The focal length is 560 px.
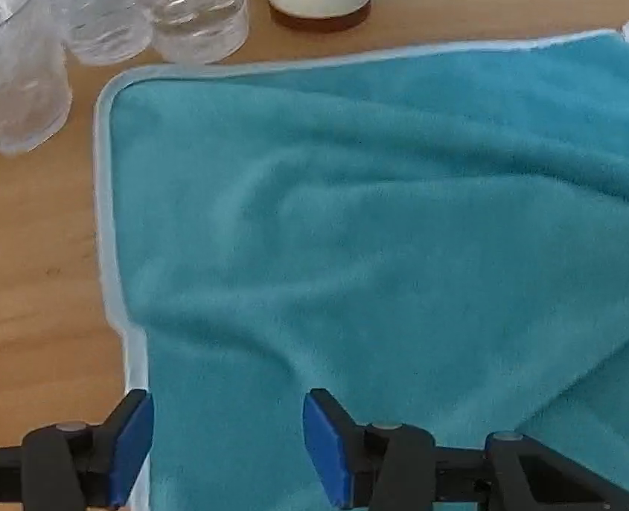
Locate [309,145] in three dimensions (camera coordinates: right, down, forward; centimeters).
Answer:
(-0.2, -5.6, 28.1)

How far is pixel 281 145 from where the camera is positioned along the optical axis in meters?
0.28

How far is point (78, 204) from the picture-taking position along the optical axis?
269mm

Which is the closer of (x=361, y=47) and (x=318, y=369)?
(x=318, y=369)

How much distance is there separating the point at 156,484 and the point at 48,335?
88 millimetres

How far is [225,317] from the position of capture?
22.8 cm

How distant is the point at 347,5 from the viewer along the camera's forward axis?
32.8 centimetres

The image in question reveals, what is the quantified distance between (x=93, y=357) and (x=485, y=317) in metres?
0.17

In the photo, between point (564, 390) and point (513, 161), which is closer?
point (564, 390)

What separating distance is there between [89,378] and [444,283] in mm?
157

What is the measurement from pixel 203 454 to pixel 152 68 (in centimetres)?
23.4

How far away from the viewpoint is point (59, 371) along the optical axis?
219mm

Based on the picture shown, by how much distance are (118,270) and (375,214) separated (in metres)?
0.12

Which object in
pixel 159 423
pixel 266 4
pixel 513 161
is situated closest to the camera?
pixel 159 423

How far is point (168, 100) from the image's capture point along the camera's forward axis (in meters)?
0.30

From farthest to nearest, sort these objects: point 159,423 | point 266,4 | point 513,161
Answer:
point 266,4 > point 513,161 > point 159,423

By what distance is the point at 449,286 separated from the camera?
0.23m

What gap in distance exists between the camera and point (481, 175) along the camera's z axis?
0.905 feet

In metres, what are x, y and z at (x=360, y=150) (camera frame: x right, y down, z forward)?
(0.024, -0.053, 0.278)

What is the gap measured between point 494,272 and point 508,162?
7.0 cm

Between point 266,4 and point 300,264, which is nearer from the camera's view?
point 300,264

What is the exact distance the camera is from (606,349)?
21.6 centimetres

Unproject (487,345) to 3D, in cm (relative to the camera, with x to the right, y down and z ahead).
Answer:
(7.2, 3.6, 22.0)
